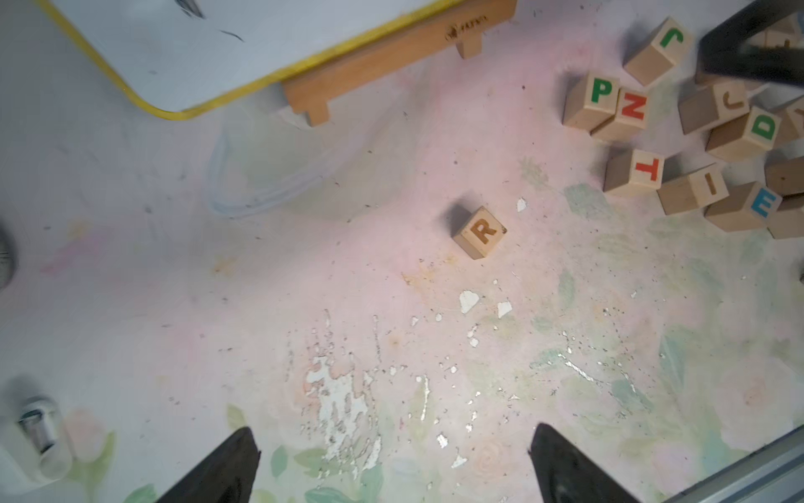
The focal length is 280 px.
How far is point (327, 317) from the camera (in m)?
0.261
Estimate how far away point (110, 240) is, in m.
0.255
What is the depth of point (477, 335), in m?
0.266
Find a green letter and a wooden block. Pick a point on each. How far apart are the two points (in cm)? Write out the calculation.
Green letter: pixel (601, 88), depth: about 23.8 cm
Wooden block: pixel (478, 236), depth: about 24.2 cm
Gap in the image plane: about 15.5 cm
Depth gap = 24.2 - 23.8 = 0.4 cm
Total distance = sqrt(gap in the image plane^2 + depth gap^2) = sqrt(15.5^2 + 0.4^2) = 15.5 cm
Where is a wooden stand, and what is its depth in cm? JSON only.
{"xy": [456, 27], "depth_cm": 21.0}
